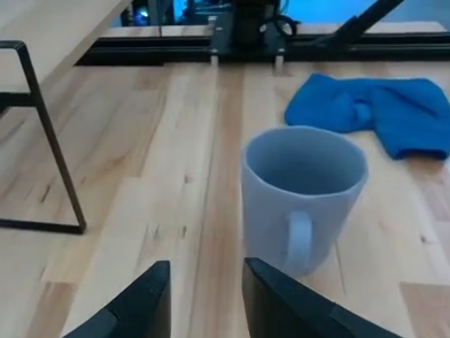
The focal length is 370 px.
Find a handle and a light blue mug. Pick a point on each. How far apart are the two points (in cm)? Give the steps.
Handle: at (300, 222), depth: about 24.3 cm
Light blue mug: at (305, 166), depth: about 31.2 cm
Offset in the image plane: about 5.4 cm
Depth offset = 31.2 - 24.3 = 6.9 cm
Total distance = sqrt(offset in the image plane^2 + depth offset^2) = sqrt(5.4^2 + 6.9^2) = 8.8 cm
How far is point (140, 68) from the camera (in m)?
0.645
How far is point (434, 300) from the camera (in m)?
0.288
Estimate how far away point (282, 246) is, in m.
0.276
